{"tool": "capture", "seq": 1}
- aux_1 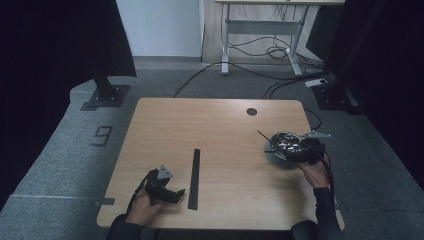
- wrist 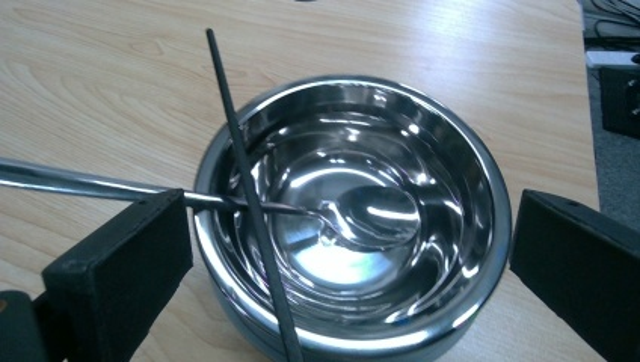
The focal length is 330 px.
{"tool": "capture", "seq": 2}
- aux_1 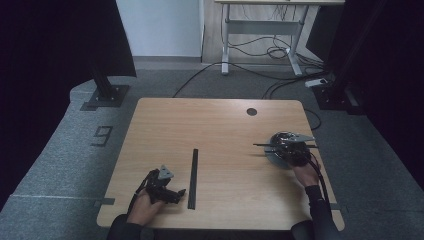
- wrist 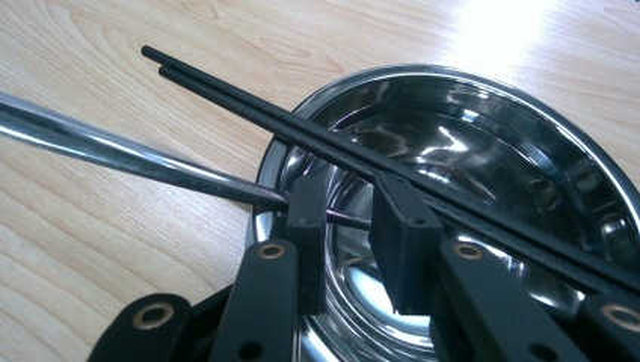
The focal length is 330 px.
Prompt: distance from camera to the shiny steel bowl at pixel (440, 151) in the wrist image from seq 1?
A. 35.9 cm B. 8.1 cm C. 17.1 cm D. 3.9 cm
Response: C.

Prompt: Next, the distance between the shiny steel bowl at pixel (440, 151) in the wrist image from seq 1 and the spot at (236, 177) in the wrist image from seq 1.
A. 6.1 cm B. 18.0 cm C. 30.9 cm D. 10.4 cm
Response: D.

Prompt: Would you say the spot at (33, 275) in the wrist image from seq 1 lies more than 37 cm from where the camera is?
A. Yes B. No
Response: B.

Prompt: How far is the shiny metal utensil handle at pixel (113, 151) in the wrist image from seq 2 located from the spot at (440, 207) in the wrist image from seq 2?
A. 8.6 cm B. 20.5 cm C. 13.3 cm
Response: A.

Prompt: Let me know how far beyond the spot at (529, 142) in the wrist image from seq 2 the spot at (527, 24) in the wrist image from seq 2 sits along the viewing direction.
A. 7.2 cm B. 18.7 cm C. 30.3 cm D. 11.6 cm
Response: D.

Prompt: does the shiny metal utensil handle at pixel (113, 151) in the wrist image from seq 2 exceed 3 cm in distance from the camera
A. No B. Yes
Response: B.

